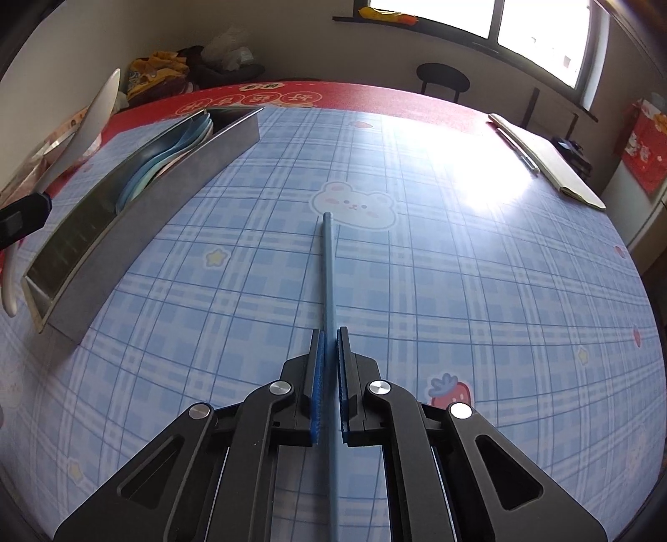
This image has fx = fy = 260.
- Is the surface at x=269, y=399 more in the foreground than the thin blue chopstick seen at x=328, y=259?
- yep
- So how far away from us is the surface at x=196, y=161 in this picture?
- ~0.177 m
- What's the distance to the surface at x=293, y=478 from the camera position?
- ~0.090 m
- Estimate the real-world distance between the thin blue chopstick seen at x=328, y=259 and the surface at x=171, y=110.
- ~0.510 m
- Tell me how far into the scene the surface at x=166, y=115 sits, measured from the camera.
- ~0.354 m
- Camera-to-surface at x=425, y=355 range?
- ~0.127 m
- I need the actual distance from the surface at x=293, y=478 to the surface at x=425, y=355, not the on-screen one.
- ~0.091 m
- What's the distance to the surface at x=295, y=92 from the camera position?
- ~0.383 m
